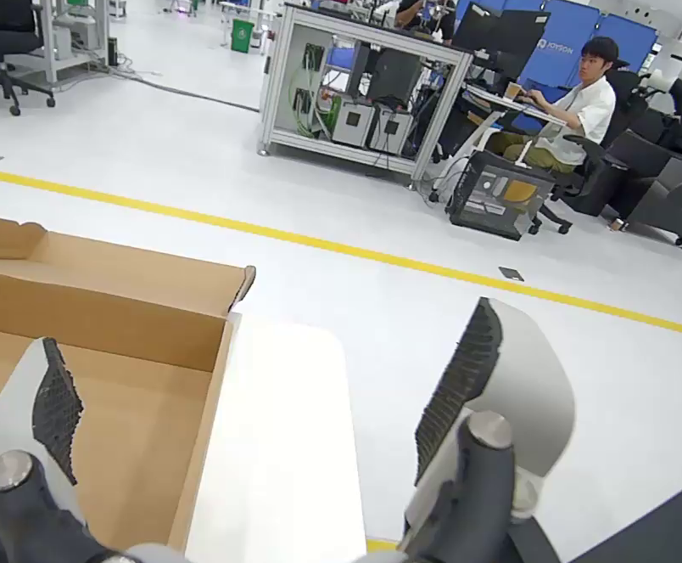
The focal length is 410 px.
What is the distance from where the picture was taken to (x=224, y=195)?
231.1 centimetres

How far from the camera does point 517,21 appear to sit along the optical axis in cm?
269.6

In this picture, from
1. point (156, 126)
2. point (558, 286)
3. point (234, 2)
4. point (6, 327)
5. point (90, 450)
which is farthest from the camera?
point (234, 2)

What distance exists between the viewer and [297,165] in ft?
9.835

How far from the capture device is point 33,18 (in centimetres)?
252.4

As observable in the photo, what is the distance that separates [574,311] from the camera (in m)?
2.385

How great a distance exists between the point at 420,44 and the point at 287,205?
146.2 cm

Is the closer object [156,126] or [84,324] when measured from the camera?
[84,324]

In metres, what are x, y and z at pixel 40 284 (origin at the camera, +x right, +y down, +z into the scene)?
(-0.276, 0.002, 0.328)

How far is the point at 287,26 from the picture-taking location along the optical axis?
8.696 feet

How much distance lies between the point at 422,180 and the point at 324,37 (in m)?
1.285

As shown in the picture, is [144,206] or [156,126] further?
[156,126]

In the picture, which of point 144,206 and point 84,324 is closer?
point 84,324

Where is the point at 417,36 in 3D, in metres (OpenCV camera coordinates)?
(0.479, -1.624, 2.887)

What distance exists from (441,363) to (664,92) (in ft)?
11.706

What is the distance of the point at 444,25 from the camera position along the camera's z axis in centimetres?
335.3

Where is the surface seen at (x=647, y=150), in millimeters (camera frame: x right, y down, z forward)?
(2610, -1119, 3873)

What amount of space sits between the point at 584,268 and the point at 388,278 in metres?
1.635

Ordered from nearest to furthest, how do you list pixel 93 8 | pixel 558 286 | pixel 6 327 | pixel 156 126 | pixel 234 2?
pixel 6 327 → pixel 558 286 → pixel 156 126 → pixel 93 8 → pixel 234 2

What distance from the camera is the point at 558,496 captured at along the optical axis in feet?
4.383

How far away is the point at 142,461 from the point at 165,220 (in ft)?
6.071

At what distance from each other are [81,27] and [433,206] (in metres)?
3.417

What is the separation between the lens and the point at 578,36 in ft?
12.299
